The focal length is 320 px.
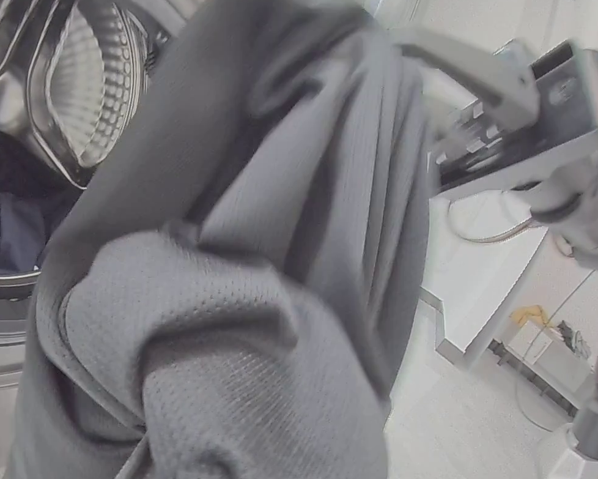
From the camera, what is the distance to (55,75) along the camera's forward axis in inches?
13.02

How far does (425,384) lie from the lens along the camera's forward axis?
4.562 ft

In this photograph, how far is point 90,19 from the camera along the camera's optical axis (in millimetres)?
345

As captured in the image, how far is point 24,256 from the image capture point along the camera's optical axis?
0.887 ft

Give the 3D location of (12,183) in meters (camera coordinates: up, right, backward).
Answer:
(0.092, -0.437, -0.357)

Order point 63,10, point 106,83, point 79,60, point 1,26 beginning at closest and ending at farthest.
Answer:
point 1,26, point 63,10, point 79,60, point 106,83

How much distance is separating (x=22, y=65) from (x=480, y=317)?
6.779 feet

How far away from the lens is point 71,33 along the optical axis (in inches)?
12.84

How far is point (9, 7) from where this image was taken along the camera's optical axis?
230 millimetres

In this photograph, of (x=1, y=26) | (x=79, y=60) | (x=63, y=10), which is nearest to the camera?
(x=1, y=26)

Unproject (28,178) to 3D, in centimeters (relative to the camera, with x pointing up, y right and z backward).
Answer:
(10.1, -42.1, -37.7)

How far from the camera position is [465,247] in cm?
251.3

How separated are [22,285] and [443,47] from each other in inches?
15.26

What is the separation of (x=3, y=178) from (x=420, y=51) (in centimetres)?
54.2

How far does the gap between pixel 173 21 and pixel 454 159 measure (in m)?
0.21

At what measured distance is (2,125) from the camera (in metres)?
0.30

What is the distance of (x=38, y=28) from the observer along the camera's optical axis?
0.27 m

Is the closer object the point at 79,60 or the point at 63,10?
the point at 63,10

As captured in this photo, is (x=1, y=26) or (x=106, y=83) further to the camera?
(x=106, y=83)

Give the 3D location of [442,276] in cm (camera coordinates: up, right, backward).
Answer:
(-29.4, 117.0, -260.2)

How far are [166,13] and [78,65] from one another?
314mm

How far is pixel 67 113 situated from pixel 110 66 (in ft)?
0.36
